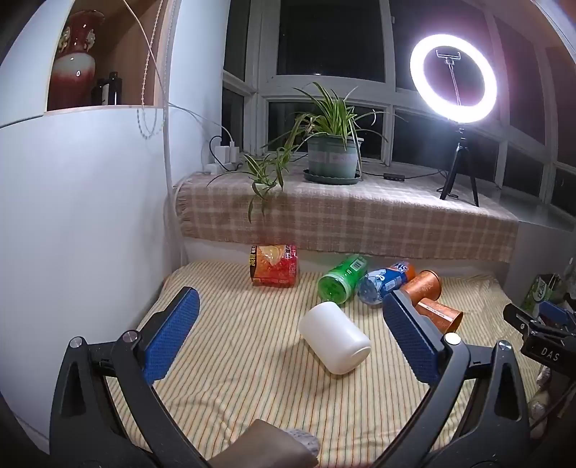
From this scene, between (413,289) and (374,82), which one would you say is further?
(374,82)

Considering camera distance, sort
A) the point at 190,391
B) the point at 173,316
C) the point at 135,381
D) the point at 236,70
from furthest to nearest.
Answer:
the point at 236,70, the point at 190,391, the point at 173,316, the point at 135,381

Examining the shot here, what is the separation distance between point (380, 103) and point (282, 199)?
0.935 meters

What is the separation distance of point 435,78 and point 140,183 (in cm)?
76.5

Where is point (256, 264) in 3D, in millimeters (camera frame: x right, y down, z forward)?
(-65, 73, 440)

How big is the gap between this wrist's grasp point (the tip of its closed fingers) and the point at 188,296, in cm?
5.9

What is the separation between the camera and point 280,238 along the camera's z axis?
0.495m

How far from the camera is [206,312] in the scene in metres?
0.381

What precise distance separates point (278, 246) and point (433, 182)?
0.639m

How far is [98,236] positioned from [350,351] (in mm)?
447

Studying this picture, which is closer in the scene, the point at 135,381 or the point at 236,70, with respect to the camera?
the point at 135,381

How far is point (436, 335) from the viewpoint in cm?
6.5

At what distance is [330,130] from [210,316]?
484 mm

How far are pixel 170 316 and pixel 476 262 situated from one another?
2.219 feet

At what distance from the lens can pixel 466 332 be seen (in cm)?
29.9

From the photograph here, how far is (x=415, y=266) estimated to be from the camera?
472mm

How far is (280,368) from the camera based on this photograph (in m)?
0.282

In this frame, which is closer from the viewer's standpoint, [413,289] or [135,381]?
[135,381]

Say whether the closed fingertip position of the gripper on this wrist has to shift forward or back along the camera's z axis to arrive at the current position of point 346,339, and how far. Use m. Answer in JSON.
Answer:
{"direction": "forward", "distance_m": 0.128}

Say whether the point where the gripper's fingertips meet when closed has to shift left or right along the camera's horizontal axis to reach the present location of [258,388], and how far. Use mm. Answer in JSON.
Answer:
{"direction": "left", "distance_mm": 42}

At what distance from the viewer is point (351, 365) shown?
0.841 ft

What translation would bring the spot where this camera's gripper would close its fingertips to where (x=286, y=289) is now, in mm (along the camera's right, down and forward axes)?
(-5, 96, 330)

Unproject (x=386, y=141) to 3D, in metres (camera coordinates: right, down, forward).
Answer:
(0.533, -0.474, 1.059)

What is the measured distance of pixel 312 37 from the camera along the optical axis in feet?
2.948

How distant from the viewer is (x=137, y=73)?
35.0 centimetres

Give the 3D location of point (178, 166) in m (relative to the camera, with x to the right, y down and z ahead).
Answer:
(-0.286, -0.161, 0.511)

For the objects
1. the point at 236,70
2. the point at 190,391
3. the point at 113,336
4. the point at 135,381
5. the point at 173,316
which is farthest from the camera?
the point at 236,70
